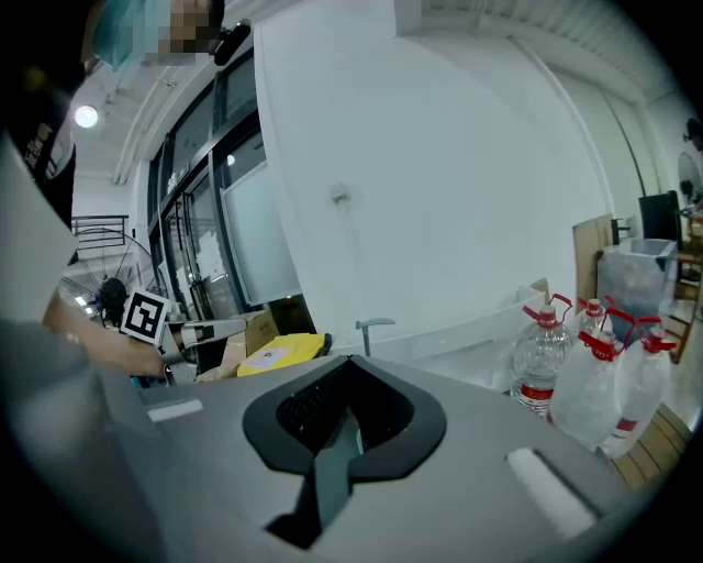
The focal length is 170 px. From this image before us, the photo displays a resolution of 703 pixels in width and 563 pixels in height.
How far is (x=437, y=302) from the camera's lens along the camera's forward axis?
780 millimetres

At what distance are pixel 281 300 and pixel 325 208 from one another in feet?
3.402

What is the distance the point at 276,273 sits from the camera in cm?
137.7

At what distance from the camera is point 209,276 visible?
1.646 meters

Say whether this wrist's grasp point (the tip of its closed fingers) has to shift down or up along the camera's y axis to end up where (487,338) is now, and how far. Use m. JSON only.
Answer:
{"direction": "down", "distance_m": 0.201}

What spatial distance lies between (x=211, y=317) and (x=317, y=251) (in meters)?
1.931

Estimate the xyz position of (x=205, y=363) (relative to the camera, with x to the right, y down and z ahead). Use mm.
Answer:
(-251, 151, 214)

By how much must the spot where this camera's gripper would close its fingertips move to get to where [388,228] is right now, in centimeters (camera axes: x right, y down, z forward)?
(19.4, -29.2, 67.8)

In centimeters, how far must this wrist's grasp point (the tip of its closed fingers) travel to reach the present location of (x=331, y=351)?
70.2

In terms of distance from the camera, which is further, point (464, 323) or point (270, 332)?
point (270, 332)

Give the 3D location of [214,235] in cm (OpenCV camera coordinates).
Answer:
(-150.2, -45.4, 150.9)

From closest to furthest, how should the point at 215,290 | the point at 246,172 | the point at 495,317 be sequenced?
the point at 495,317
the point at 246,172
the point at 215,290

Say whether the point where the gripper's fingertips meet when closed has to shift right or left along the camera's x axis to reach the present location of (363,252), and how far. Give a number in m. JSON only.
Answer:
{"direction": "right", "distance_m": 0.072}

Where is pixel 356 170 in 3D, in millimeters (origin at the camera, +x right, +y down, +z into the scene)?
(32, -547, 772)

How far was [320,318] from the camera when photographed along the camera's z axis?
956 mm

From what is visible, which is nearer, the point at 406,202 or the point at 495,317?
the point at 495,317

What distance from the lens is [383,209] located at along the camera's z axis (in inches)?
30.47

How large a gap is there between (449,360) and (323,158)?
119.8 cm

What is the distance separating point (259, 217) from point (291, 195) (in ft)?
2.130

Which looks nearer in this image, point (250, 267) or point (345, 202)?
point (345, 202)

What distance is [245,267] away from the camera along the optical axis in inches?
57.86

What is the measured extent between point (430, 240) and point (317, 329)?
79.5cm

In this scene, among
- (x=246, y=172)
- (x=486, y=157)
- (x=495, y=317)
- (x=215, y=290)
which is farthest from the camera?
(x=215, y=290)

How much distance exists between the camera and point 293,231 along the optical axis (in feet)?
2.981

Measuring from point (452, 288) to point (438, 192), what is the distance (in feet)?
1.554

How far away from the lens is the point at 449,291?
75.6 centimetres

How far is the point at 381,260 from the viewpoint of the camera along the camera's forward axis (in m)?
0.818
